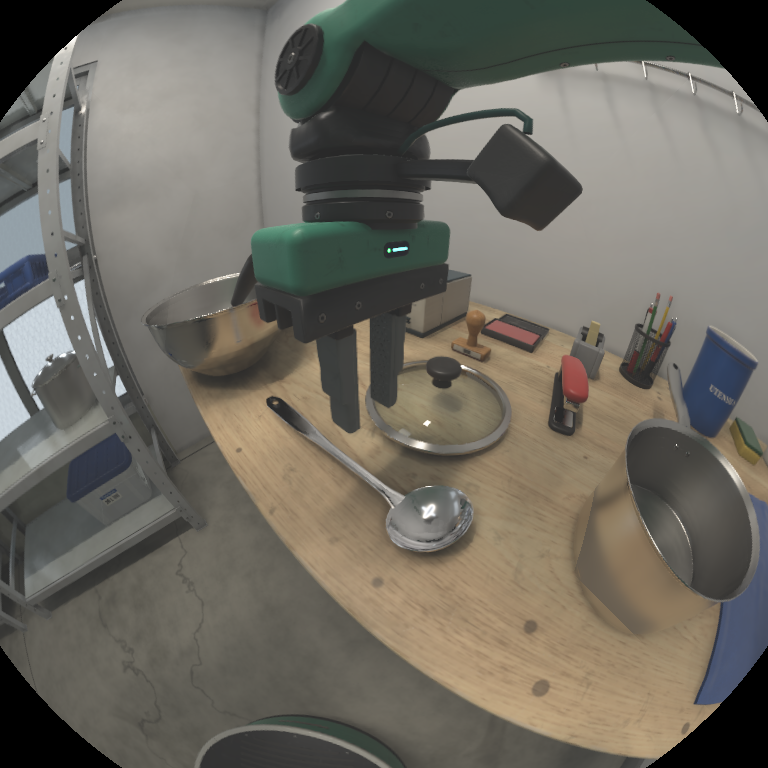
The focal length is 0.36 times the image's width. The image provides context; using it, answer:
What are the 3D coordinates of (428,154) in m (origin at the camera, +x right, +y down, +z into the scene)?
(0.023, -0.117, 0.108)

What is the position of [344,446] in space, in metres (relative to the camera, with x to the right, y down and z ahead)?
(-0.041, 0.065, 0.283)

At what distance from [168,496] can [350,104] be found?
1257 millimetres

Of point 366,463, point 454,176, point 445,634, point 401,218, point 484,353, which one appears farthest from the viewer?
point 484,353

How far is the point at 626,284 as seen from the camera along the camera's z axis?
0.393m

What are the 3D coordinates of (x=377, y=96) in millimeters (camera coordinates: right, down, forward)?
(-3, -122, 74)

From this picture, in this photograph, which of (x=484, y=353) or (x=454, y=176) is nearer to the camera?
(x=454, y=176)

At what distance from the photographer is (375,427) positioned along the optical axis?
307 mm

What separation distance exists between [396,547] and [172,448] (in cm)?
170.8

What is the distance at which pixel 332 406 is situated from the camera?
184mm

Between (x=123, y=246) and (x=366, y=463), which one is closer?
(x=366, y=463)

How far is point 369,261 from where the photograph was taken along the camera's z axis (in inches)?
4.61

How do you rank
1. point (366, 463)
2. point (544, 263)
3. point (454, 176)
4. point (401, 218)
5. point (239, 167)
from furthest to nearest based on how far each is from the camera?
point (239, 167)
point (544, 263)
point (366, 463)
point (401, 218)
point (454, 176)

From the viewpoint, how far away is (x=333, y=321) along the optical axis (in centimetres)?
11.8

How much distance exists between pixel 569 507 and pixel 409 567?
16.1 centimetres

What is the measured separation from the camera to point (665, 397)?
13.31 inches

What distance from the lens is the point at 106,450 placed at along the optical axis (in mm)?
770

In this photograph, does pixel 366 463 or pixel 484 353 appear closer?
pixel 366 463

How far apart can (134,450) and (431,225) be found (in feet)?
3.528

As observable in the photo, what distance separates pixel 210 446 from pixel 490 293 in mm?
1626

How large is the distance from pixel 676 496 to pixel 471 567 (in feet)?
0.820

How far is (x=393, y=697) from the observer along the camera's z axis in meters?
0.493

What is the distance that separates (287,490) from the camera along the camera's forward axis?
0.772 ft
